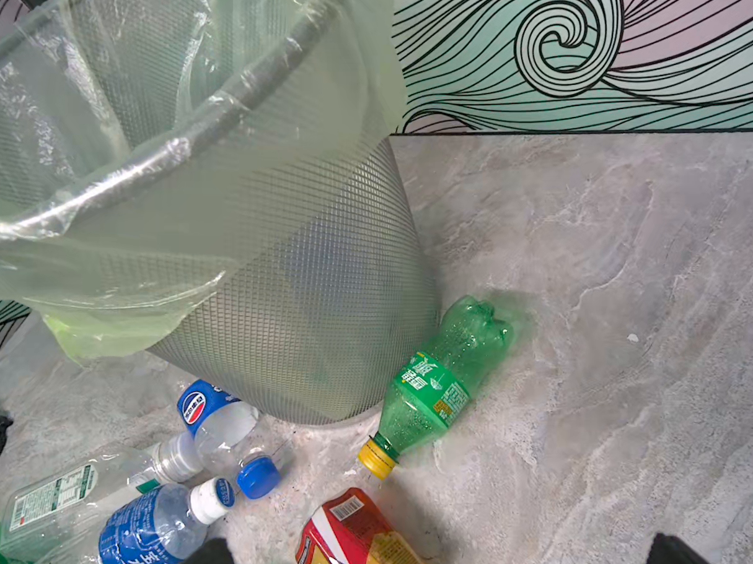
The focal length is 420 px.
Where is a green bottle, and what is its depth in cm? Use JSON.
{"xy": [436, 383], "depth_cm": 32.8}
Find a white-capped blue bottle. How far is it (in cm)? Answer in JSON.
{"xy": [155, 530], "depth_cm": 32.8}
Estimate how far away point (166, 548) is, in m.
0.330
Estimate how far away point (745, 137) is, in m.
0.441
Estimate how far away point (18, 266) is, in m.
0.171
